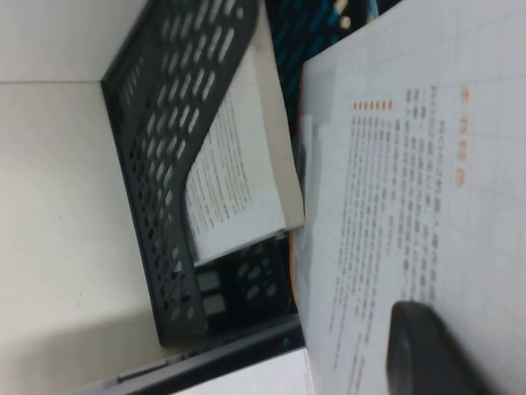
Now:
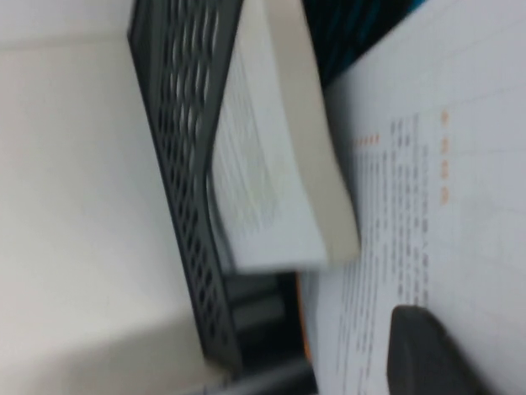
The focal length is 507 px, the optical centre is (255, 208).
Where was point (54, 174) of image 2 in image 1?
[36, 190]
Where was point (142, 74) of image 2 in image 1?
[114, 113]
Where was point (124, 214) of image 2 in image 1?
[95, 225]
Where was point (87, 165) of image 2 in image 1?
[64, 184]
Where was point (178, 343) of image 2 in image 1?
[138, 334]
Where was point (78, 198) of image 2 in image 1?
[56, 210]
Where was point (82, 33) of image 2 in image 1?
[64, 77]
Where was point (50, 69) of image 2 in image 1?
[36, 104]
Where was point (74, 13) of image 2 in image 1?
[63, 60]
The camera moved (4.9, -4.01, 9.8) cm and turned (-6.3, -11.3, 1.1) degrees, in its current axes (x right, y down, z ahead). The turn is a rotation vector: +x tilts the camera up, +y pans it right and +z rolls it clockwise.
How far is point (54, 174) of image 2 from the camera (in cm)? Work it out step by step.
In image 1: (36, 190)
Lens distortion: small
With the camera's turn undone = (36, 190) rotated by (6.3, 11.3, -1.1) degrees = (145, 140)
Parallax in x = 145 − 54 = 91 px
Pixels from centre = 145 − 255 = -110 px
Depth = (focal length × move right − pixels from centre × move ahead) ÷ parallax = (507 × 4.9 − (-110) × 9.8) ÷ 91 = (2484.3 − (-1078)) ÷ 91 = 3562.3 ÷ 91 = 39.1 cm
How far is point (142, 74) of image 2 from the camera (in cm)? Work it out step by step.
In image 1: (114, 113)
Lens distortion: small
With the camera's turn undone = (114, 113) rotated by (6.3, 11.3, -1.1) degrees = (213, 60)
Parallax in x = 213 − 142 = 71 px
Pixels from centre = 213 − 255 = -42 px
Depth = (focal length × move right − pixels from centre × move ahead) ÷ parallax = (507 × 4.9 − (-42) × 9.8) ÷ 71 = (2484.3 − (-411.6)) ÷ 71 = 2895.9 ÷ 71 = 40.8 cm
